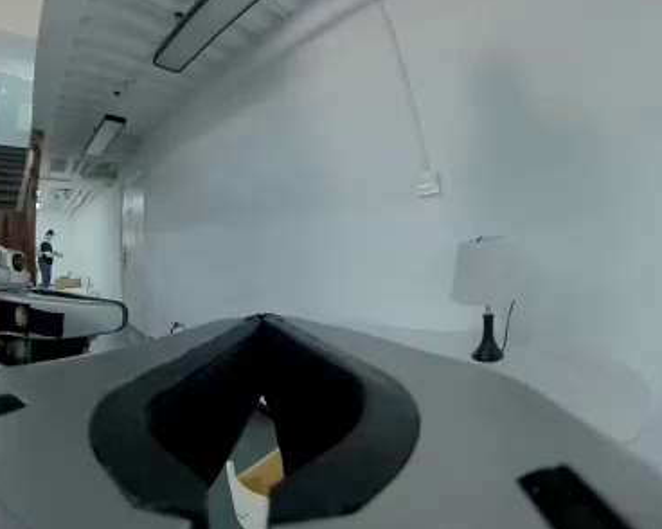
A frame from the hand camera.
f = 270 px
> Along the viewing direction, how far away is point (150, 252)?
about 2.647 m
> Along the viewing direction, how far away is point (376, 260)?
about 1.242 m
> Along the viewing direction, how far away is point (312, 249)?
about 1.423 m
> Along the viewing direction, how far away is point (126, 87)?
about 1.563 m
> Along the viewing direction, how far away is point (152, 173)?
about 2.499 m
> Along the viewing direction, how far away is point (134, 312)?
about 3.126 m
